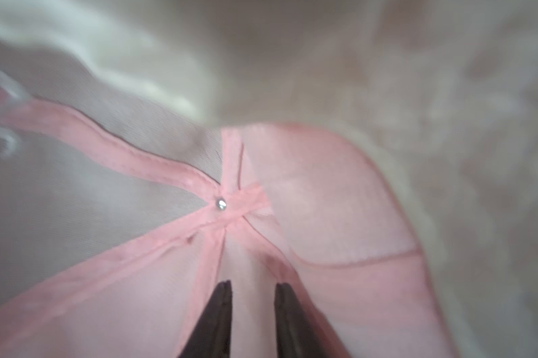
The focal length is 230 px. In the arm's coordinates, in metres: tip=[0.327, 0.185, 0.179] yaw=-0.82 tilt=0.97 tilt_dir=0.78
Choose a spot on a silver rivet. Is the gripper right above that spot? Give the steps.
Silver rivet: pixel (221, 203)
Spot straight below the gripper: (255, 293)
Error right in the image ≈ -0.020 m
Error up in the image ≈ 0.042 m
Image right, in the arm's axes = (cos(yaw), sin(yaw)) = (cos(-0.82), sin(-0.82)) = (0.682, -0.731)
Image up, in the arm's axes = (-sin(yaw), cos(yaw)) = (0.731, 0.682)
Move = error right · image right + error up · image up = -0.020 · (0.682, -0.731) + 0.042 · (0.731, 0.682) = (0.017, 0.043) m
Target = tip + move = (0.327, 0.185) + (0.017, 0.043) = (0.344, 0.228) m
Length of the move = √(0.017² + 0.043²) = 0.046 m
Lined up (within 0.02 m)? 0.046 ≥ 0.02, so no
